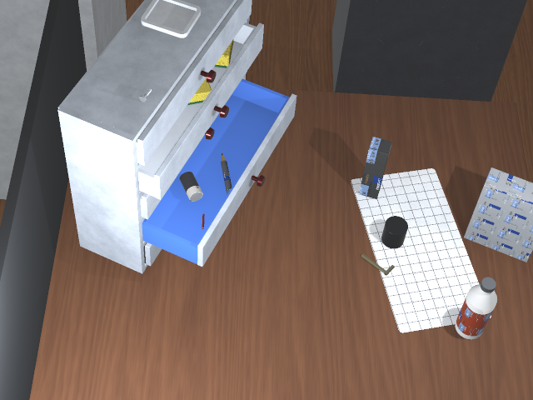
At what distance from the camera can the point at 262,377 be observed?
2.13 meters

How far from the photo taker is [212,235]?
2138 millimetres

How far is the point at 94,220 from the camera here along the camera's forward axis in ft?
7.15

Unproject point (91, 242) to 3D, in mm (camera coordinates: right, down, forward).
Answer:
(-391, 96, 2263)

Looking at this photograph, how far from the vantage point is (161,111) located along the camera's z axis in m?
1.95

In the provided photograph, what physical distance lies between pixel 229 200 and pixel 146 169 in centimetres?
20.5

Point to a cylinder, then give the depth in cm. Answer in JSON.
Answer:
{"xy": [394, 232], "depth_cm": 230.2}

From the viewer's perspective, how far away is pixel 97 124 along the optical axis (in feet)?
6.25

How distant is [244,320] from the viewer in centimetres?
221.1

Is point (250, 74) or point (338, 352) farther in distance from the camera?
point (250, 74)

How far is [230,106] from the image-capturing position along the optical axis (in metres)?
2.43

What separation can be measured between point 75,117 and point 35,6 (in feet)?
3.11

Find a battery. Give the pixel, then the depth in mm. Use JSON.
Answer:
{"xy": [191, 187], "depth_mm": 2242}

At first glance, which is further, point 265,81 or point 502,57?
point 265,81

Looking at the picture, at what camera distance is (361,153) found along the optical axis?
8.218ft

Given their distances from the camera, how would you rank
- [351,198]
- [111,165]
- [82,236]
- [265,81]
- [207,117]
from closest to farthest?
1. [111,165]
2. [207,117]
3. [82,236]
4. [351,198]
5. [265,81]

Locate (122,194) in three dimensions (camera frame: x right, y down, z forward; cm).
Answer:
(-29.2, -1.1, 204.7)

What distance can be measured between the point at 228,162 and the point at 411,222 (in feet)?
1.50

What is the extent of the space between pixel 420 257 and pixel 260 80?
66.60 inches
